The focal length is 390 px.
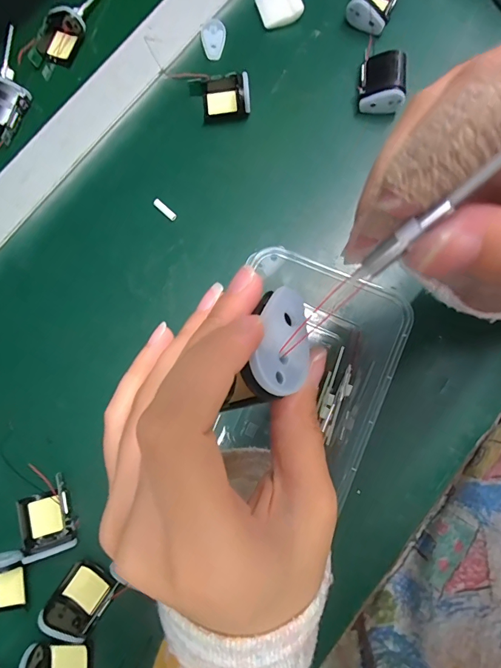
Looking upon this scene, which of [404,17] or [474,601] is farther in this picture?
[404,17]

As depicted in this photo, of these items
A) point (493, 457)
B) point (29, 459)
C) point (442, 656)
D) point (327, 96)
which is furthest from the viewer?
point (327, 96)

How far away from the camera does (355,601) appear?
27.2 cm

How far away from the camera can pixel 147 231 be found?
32.3cm

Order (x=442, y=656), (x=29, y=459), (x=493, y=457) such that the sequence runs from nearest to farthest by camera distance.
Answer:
(x=442, y=656) → (x=493, y=457) → (x=29, y=459)

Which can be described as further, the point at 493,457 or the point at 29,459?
the point at 29,459

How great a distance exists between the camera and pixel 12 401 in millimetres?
312

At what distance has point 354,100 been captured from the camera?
33.2 centimetres

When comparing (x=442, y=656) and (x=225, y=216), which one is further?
(x=225, y=216)

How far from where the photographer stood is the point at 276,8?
1.128 ft

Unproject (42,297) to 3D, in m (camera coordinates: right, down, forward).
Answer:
(-0.173, -0.030, 0.320)

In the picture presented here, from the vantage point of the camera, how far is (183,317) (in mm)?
318

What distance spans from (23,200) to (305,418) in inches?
13.14

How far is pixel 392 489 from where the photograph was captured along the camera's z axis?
0.282 m

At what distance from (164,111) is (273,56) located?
0.364 ft

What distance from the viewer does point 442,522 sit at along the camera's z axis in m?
0.267

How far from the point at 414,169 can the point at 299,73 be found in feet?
1.095

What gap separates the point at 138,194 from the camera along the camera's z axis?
1.074ft

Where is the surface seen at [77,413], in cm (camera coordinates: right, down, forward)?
(-13.9, 6.4, 31.0)

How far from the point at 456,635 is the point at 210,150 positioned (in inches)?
14.69

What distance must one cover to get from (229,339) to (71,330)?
0.262 m

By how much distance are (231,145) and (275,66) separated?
0.087 metres

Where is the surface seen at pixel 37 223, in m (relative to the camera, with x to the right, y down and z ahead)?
(-0.182, -0.094, 0.330)
